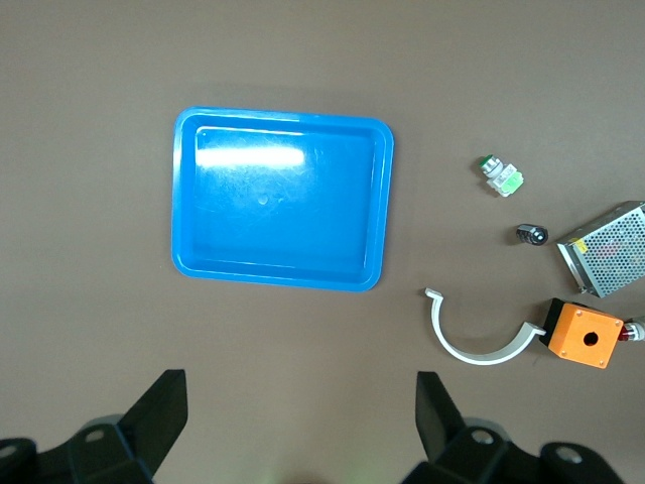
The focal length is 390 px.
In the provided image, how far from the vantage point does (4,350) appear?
689mm

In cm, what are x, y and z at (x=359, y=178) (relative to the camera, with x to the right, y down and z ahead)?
(5.3, -10.6, 61.4)

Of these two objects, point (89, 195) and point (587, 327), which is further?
point (89, 195)

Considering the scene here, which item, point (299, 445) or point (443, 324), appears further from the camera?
point (299, 445)

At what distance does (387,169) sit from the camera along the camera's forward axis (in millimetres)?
589

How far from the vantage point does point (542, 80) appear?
579mm

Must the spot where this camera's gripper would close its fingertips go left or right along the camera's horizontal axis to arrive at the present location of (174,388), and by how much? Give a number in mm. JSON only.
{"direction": "left", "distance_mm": 44}

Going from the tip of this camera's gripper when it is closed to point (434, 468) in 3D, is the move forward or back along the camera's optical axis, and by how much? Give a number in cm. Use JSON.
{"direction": "back", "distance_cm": 7.8}

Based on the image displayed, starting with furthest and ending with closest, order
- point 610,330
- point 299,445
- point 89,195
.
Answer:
point 299,445 > point 89,195 > point 610,330

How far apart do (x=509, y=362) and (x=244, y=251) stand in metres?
0.48

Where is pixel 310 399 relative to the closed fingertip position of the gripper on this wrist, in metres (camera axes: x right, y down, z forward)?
(-0.015, 0.203, 0.510)

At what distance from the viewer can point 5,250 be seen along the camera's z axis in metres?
0.66

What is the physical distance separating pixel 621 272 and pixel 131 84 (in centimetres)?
80.6

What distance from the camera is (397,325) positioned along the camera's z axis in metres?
0.65

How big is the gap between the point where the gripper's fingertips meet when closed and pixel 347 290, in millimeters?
455

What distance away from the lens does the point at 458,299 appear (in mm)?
636

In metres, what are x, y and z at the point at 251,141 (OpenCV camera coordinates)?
(-0.117, -0.165, 0.613)

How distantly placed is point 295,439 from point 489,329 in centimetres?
38.4

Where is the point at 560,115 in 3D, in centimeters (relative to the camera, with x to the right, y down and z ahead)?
(35.5, -19.8, 58.5)

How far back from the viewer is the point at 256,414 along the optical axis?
68.3 centimetres

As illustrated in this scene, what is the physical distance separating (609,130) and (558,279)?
238 millimetres

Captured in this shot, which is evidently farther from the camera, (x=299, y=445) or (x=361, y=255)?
(x=299, y=445)

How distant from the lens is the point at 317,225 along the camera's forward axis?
62.8 centimetres

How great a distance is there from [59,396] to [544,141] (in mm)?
926

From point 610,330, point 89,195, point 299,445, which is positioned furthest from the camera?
point 299,445

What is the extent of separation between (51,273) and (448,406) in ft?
2.44

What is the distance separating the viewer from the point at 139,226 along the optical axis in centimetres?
64.4
